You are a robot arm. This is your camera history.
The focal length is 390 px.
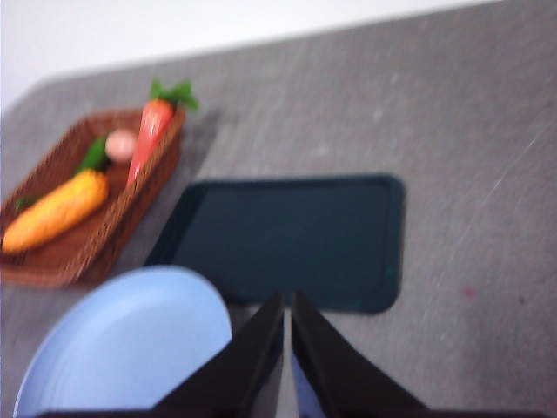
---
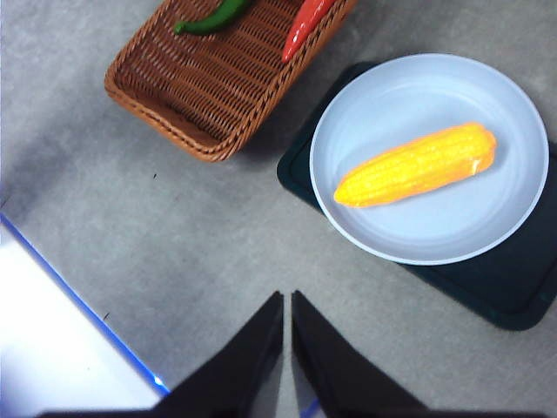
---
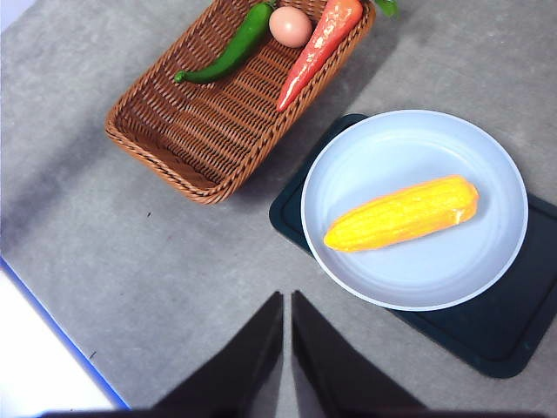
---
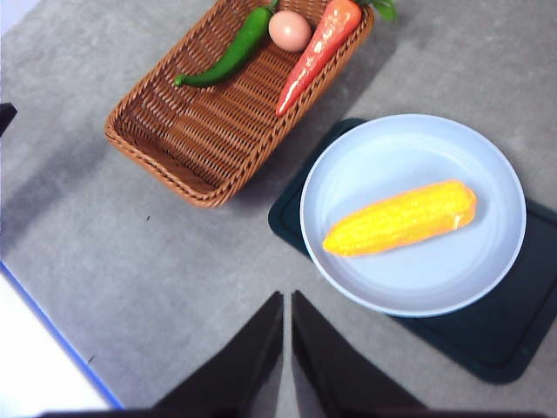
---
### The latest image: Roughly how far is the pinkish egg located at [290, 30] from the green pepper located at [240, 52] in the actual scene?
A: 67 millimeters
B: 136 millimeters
A

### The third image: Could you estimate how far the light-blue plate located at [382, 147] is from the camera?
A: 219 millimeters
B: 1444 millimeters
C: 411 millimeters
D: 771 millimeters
C

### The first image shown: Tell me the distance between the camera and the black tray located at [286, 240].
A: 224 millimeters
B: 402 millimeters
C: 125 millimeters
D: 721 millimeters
B

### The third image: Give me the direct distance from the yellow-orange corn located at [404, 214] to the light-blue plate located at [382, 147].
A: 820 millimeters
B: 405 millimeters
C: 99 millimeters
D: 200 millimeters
C

